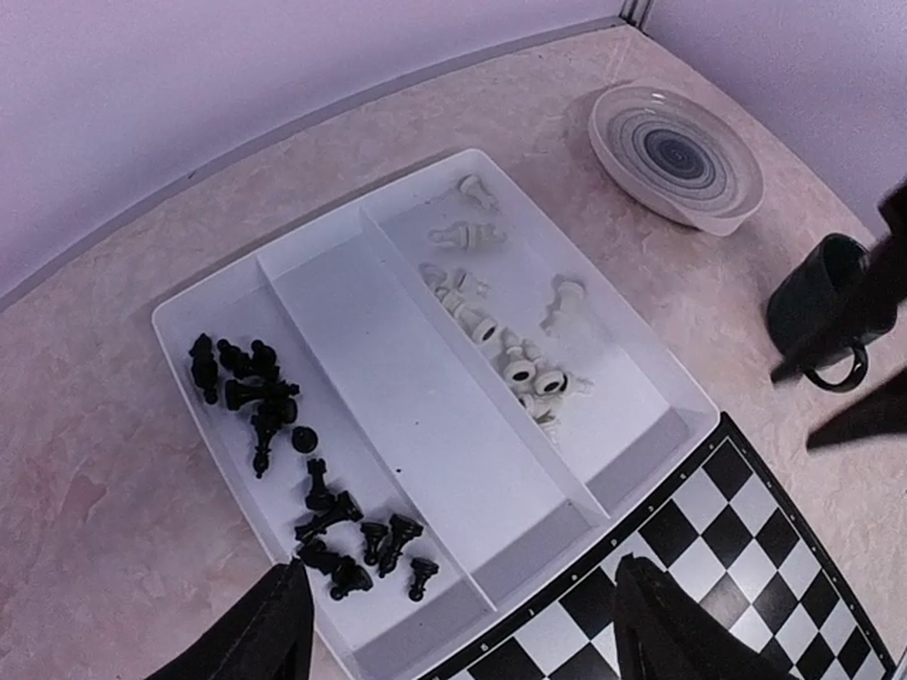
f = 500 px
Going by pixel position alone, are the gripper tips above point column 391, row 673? yes
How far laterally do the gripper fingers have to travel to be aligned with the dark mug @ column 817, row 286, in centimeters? 26 cm to the right
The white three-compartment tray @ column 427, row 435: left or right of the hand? left
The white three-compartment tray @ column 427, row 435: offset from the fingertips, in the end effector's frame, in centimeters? 2 cm to the left, 10 cm down, 18 cm forward
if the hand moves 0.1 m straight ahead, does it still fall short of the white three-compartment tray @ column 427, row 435 yes
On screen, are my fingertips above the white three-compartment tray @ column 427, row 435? no
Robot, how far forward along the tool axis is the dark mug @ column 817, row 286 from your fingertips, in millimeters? 222 mm
